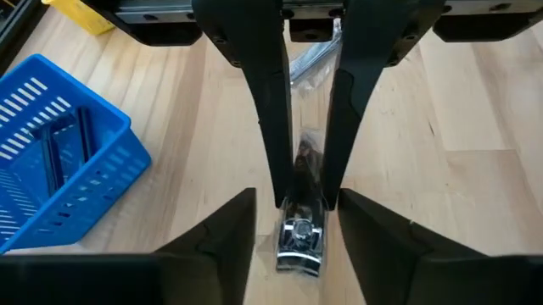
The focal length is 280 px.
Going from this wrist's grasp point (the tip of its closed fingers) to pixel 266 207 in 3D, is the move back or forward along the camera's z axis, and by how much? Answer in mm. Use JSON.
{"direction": "forward", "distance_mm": 95}

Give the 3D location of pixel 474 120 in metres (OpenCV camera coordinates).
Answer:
(0.153, -0.026, 0.208)

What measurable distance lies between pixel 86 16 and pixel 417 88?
365 mm

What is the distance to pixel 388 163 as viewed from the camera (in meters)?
0.204

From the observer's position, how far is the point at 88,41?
1.124 feet

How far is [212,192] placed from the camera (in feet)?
0.712

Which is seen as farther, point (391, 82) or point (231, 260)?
point (391, 82)

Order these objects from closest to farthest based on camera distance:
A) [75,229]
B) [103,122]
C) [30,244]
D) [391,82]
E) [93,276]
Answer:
[93,276], [30,244], [75,229], [391,82], [103,122]

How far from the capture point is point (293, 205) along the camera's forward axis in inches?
4.01

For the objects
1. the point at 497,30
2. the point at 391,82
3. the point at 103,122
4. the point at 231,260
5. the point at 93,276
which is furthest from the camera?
the point at 103,122

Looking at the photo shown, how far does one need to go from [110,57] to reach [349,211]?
34.2cm

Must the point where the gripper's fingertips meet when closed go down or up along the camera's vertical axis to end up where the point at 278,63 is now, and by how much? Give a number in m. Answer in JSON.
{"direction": "up", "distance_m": 0.051}

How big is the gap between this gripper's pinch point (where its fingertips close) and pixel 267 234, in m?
0.094

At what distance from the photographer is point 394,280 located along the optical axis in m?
0.067

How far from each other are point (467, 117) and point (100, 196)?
11.29 inches

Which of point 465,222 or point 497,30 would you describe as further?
point 465,222

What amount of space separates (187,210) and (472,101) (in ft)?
0.787

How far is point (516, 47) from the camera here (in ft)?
0.759

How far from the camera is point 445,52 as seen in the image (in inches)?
9.50

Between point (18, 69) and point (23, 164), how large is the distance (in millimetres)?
88

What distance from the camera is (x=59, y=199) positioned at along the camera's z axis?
0.567 feet

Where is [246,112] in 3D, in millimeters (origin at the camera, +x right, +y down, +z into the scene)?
(-25, -39, 248)

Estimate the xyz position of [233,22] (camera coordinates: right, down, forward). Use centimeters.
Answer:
(-1.3, -4.5, 9.2)

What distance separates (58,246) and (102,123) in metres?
0.112

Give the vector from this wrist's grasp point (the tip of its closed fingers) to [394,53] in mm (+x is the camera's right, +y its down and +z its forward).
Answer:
(40, -61, 4)

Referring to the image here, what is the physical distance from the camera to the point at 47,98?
10.39 inches

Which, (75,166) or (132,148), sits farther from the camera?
(75,166)
